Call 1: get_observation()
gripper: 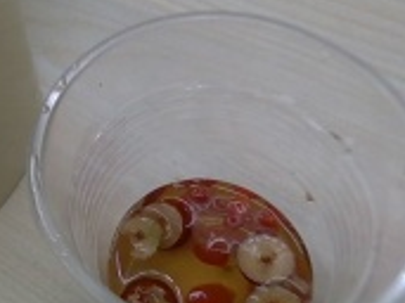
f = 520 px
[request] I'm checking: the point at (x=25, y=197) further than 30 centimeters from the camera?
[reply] no
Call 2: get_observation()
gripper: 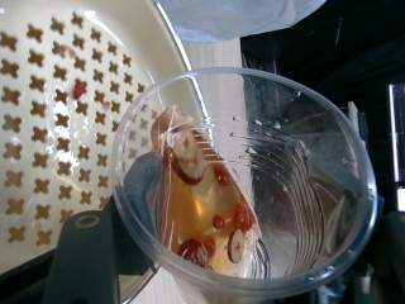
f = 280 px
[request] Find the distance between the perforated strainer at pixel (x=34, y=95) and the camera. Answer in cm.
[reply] 11.8 centimeters
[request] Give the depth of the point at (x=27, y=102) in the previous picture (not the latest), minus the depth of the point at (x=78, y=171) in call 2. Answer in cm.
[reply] 5.1 centimeters
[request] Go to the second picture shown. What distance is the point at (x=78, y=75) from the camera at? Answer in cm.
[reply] 13.6 centimeters
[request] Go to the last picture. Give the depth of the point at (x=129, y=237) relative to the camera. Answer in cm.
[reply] 7.4 centimeters
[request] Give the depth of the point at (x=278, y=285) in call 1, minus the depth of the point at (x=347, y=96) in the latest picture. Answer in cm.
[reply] -179.6 centimeters
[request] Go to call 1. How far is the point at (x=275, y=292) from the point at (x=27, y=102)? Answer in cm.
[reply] 11.3 centimeters
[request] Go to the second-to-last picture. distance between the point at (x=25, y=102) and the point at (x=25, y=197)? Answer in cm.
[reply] 3.5 centimeters
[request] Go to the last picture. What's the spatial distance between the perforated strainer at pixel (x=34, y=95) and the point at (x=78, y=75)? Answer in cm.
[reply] 2.5 centimeters
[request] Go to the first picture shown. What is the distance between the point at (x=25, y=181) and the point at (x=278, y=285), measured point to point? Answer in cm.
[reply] 11.0 centimeters
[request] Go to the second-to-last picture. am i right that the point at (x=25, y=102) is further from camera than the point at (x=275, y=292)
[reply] yes
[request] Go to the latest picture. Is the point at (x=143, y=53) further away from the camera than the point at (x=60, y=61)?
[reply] yes
